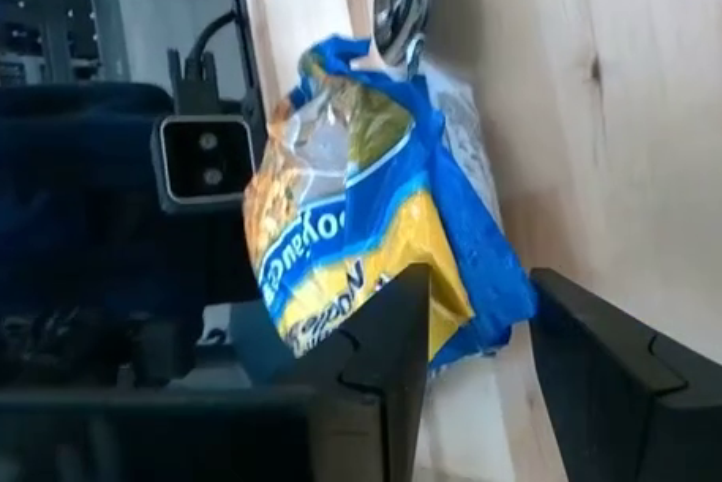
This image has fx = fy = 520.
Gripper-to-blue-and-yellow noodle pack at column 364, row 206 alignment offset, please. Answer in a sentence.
1 inch left and 0 inches up should do it.
